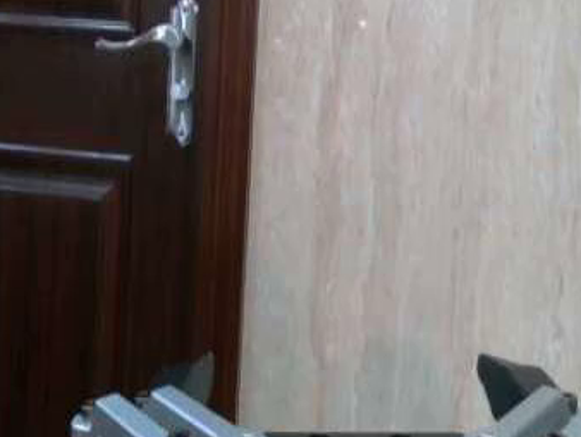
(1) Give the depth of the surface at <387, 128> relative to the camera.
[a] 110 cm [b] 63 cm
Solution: b
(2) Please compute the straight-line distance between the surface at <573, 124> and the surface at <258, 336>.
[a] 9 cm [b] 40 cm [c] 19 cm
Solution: b
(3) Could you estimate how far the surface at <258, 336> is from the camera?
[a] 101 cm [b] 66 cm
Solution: b
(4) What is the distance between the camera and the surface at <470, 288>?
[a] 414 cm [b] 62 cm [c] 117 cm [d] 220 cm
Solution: b
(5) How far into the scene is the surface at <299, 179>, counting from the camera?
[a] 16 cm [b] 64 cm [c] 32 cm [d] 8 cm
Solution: b
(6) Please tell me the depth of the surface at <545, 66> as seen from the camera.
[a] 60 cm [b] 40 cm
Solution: a
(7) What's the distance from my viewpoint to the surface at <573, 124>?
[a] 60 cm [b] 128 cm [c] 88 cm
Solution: a
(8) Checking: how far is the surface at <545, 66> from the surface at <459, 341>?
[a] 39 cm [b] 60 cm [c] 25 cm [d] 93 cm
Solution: c
